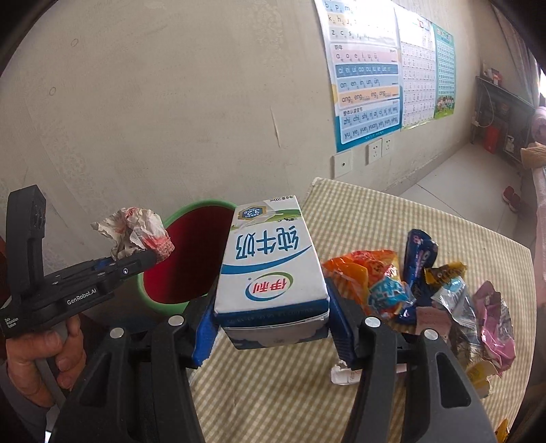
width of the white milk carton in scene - 50mm
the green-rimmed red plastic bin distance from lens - 461mm
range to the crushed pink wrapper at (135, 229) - 166mm
